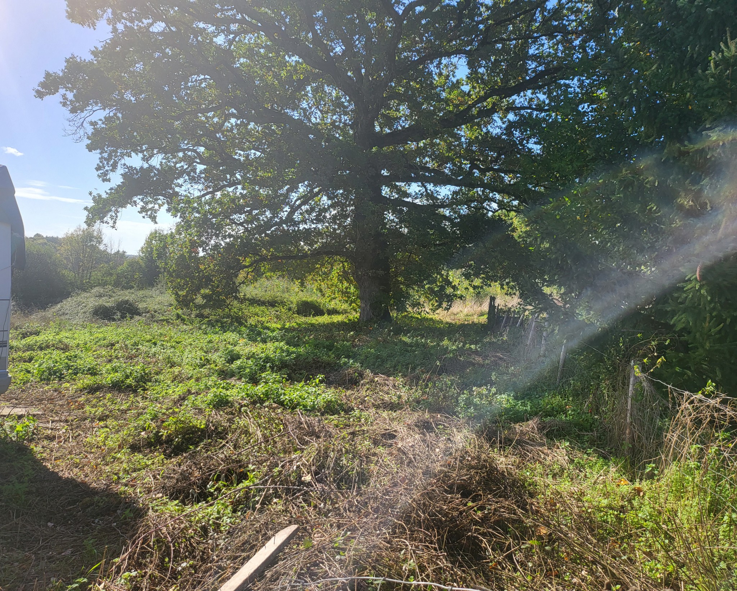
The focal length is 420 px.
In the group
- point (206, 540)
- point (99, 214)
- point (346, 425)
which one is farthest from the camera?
point (99, 214)

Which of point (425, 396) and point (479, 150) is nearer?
point (425, 396)

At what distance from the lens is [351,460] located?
432cm

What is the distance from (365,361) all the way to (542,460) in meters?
5.03

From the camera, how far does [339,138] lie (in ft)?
40.8

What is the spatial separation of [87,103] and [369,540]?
1380 cm

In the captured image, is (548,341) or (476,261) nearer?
(548,341)

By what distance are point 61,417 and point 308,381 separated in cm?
361

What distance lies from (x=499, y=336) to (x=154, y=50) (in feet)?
39.9

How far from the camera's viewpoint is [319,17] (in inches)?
454

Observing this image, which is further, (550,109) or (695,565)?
(550,109)

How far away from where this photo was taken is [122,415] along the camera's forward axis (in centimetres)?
604

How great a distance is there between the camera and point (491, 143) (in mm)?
13555

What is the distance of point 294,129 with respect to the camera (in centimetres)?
1202

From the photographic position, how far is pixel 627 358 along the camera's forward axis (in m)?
5.44

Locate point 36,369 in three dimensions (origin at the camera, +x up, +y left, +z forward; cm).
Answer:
(-138, 619, 791)

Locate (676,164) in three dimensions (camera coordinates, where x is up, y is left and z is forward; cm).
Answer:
(144, -340, 469)

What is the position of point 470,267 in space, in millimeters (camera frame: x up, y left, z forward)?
(883, -3221, 13336)

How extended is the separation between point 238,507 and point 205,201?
42.0 feet

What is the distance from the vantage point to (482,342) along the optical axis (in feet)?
36.8

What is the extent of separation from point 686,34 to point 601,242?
95.1 inches

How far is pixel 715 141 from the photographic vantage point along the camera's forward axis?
4.12 metres

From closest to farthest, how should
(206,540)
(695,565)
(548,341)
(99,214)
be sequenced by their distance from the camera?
(695,565), (206,540), (548,341), (99,214)
